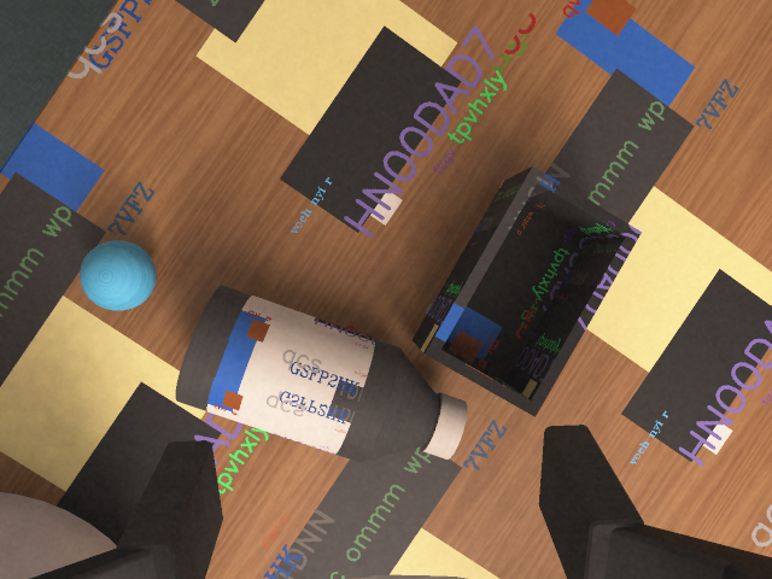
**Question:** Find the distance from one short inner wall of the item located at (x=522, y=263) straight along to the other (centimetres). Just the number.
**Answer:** 8.8

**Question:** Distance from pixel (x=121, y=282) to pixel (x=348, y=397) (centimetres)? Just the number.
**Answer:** 12.0

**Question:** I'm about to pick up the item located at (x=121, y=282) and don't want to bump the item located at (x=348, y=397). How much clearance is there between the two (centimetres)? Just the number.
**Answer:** 3.4

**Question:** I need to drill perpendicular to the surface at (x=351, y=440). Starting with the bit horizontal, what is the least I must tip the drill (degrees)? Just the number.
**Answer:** 58

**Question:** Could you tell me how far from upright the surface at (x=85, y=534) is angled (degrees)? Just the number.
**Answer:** 15

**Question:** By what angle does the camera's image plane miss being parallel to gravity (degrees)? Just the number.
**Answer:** 85

